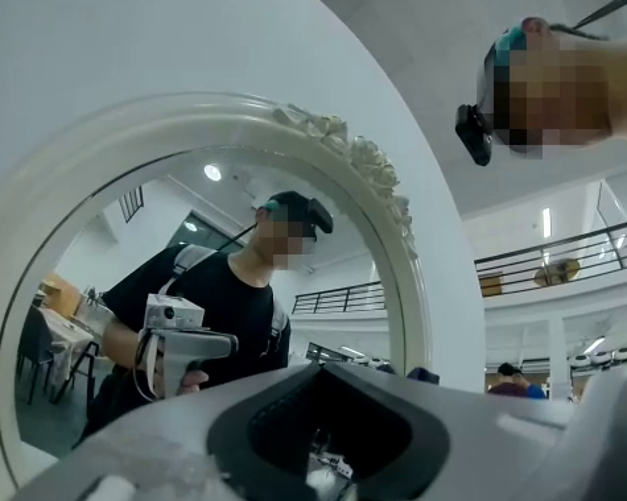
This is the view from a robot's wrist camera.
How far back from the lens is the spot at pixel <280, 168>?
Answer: Around 24.5cm.
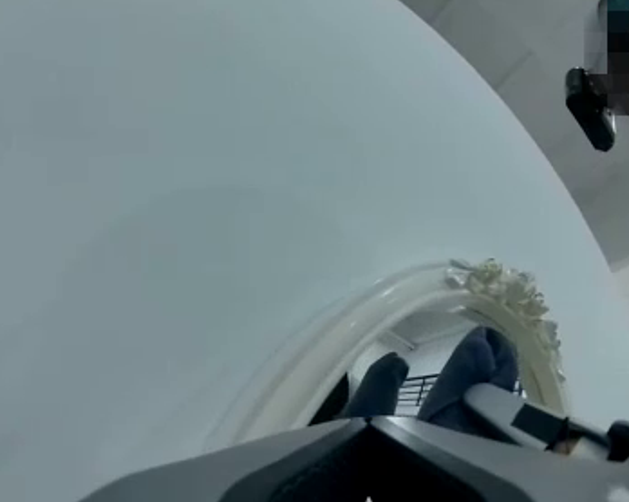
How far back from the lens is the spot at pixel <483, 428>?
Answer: Around 14.1cm.
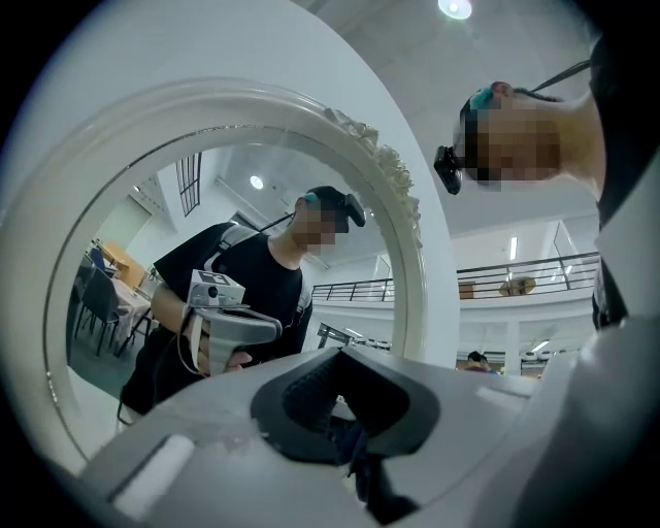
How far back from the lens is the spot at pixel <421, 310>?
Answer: Around 28.3cm.
